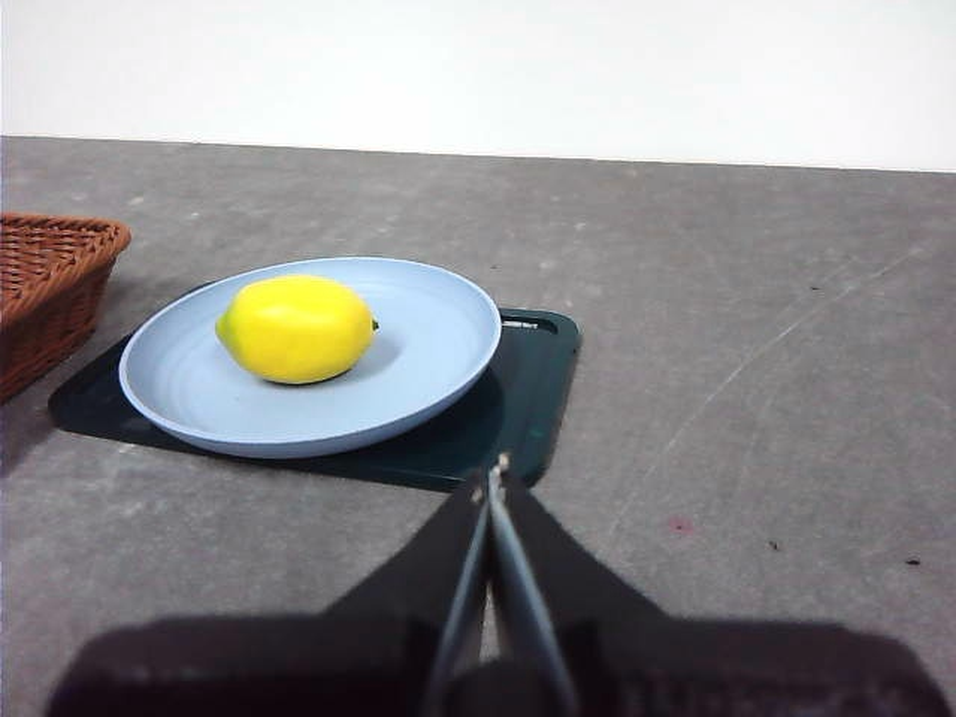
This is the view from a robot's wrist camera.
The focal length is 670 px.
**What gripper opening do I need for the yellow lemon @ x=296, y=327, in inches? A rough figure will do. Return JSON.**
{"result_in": 2}

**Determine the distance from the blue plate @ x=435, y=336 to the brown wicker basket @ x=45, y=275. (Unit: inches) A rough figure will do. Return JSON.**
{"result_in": 8}

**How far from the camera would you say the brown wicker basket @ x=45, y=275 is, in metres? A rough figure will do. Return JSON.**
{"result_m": 0.36}

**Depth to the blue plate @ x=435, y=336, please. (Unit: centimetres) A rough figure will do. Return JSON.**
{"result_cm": 40}

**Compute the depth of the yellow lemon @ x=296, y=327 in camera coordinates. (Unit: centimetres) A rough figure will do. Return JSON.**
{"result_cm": 33}

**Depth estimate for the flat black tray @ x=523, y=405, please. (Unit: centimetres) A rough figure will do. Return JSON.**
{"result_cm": 35}

